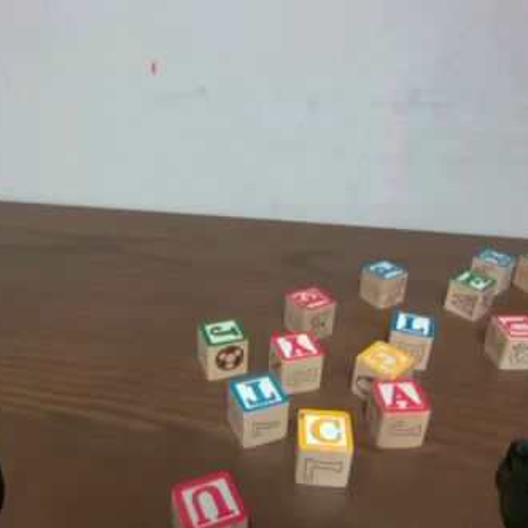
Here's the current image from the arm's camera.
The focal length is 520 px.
**Question:** Work out how far the gripper fingertips are from the blue-lettered wooden cube at x=260, y=399. Roughly is fine.
**Answer:** 22 centimetres

